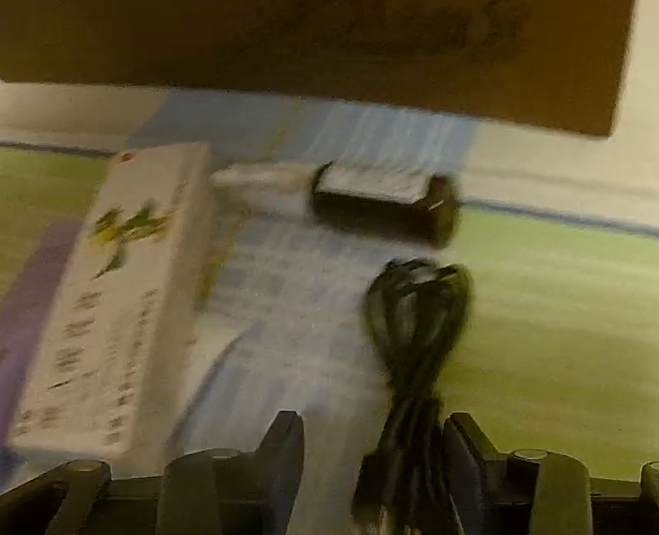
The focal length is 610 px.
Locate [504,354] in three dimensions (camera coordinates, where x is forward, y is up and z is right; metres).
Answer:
(0.182, -0.026, 0.053)

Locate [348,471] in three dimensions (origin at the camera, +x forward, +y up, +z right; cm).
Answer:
(17.3, -5.9, 0.5)

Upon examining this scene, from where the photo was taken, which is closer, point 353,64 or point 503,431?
point 503,431

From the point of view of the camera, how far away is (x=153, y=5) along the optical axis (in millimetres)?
238

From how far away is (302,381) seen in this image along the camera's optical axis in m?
0.192

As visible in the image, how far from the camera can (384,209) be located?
199 mm

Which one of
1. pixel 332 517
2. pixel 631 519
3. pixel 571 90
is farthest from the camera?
pixel 571 90

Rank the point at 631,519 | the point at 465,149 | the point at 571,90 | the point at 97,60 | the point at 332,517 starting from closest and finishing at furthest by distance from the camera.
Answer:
the point at 631,519 < the point at 332,517 < the point at 571,90 < the point at 465,149 < the point at 97,60

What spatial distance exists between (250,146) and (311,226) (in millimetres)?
53

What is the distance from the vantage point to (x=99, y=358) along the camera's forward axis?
0.557 ft

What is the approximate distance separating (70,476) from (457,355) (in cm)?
12.7

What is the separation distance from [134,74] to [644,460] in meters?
0.270

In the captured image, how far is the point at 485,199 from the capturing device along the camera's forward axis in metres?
0.214

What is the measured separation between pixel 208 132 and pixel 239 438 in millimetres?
138

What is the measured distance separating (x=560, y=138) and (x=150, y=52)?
0.598ft

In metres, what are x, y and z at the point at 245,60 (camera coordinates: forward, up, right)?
(0.253, 0.087, -0.036)

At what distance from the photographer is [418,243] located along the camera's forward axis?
20.8cm

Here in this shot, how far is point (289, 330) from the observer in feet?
0.666

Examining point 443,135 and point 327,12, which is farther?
point 443,135

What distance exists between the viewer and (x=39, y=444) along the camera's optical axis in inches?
6.03

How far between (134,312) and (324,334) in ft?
0.198

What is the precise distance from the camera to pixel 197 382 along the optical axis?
0.644 feet

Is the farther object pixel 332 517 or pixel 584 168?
pixel 584 168
